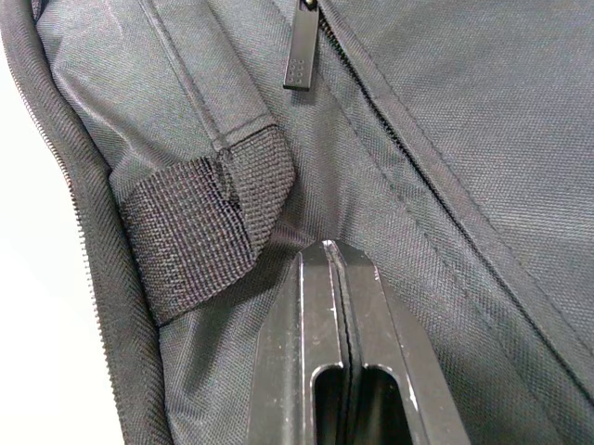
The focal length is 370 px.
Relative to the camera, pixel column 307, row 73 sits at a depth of 108 millimetres.
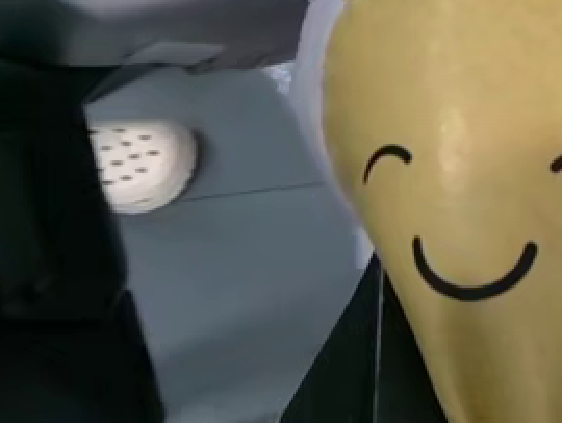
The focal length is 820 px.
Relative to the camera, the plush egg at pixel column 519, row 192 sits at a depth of 61 millimetres.
